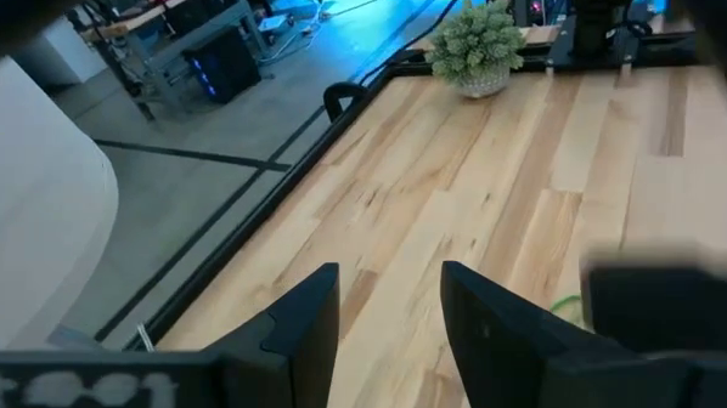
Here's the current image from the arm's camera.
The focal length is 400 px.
The actual distance between the spot at pixel (199, 64) and the spot at pixel (156, 187) is close to 119 cm.
As far as I can tell, the spot at pixel (229, 147) is 280 cm from the camera.
Between the spot at pixel (199, 64) and the spot at pixel (213, 321), the object deeper in the scene is the spot at pixel (199, 64).
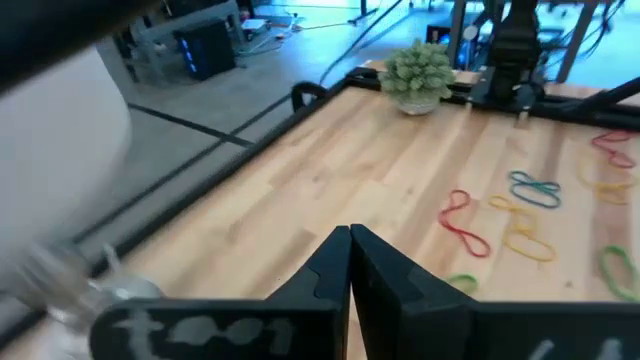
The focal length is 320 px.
The actual distance between the spot at pixel (620, 61) and the spot at pixel (81, 179) is close to 337 cm.
As far as I can tell, the spot at pixel (119, 45) is 344 cm from the camera.
Between the spot at pixel (81, 179) and the spot at pixel (162, 228), the object deeper in the scene is the spot at pixel (162, 228).
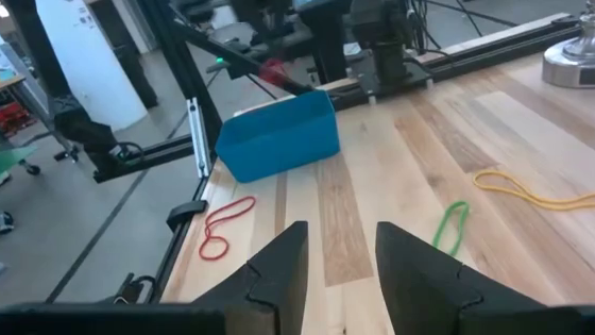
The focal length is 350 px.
The actual distance between the spot at pixel (64, 7) and the spot at pixel (402, 133) is close to 394 cm.
As far as I can tell, the spot at pixel (402, 133) is 52 cm from the camera.
Between the spot at pixel (64, 7) and the spot at pixel (516, 73), the object deeper in the scene is the spot at pixel (64, 7).
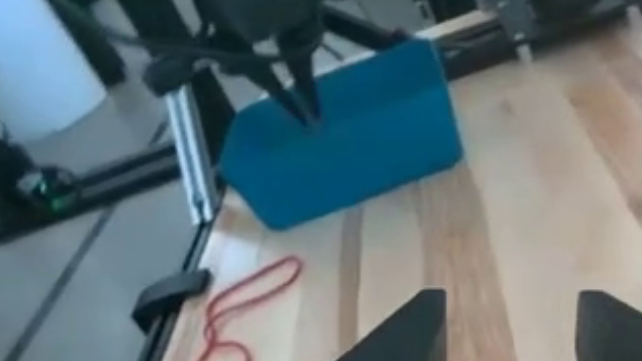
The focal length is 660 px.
The actual distance between the spot at pixel (263, 127) and the spot at pixel (29, 317) is close to 221 cm.
As far as I can tell, the spot at pixel (618, 317) is 9 cm from the camera.
Between the spot at pixel (559, 260) and the spot at pixel (29, 317), the object deeper in the scene is the spot at pixel (29, 317).
